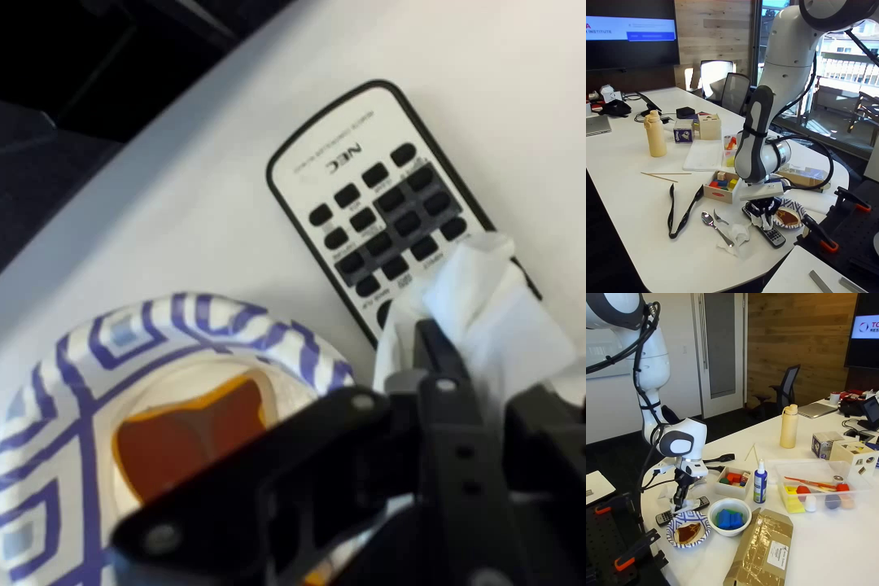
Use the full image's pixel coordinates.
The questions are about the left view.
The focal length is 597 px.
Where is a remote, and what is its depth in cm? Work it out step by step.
Location: (376, 198)
Opposite edges: (311, 254), (448, 160)
Apparent size = √((448 - 311)² + (254 - 160)²) = 166 px
Physical size ≈ 5.2 cm
Distance = focal length · physical size / apparent size = 597 · 5.2 / 166 = 18.7 cm
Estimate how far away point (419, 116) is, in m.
0.194
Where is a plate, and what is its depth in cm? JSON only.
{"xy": [47, 455], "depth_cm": 20.5}
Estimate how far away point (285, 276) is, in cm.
21.0
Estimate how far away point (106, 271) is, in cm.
22.7
